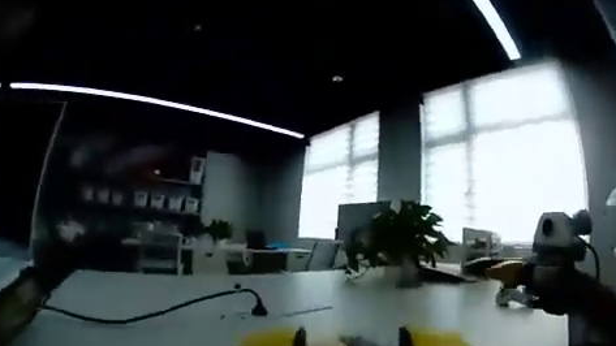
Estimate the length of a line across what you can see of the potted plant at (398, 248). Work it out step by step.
True size ≈ 28.5 cm
Edges: (370, 223), (418, 266)
Apparent size = √((418 − 370)² + (266 − 223)²) = 64 px
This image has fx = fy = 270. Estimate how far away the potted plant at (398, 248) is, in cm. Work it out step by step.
Depth = focal length × true size / apparent size = 270 × 28.5 / 64 = 120.2 cm
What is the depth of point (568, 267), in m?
0.25
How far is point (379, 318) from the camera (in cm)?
63.3
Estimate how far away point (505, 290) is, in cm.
69.9
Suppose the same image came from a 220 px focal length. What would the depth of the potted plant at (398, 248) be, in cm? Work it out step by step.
Depth = focal length × true size / apparent size = 220 × 28.5 / 64 = 98.0 cm
